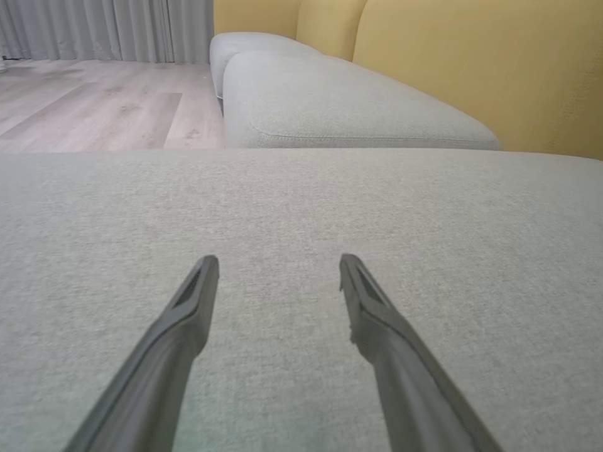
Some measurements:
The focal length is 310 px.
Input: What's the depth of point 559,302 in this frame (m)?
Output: 0.186 m
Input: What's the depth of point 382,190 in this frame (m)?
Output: 0.276 m
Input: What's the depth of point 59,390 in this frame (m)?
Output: 0.113 m
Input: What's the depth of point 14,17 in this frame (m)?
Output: 2.563 m
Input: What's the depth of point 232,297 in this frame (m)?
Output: 0.161 m
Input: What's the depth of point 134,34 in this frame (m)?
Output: 2.891 m
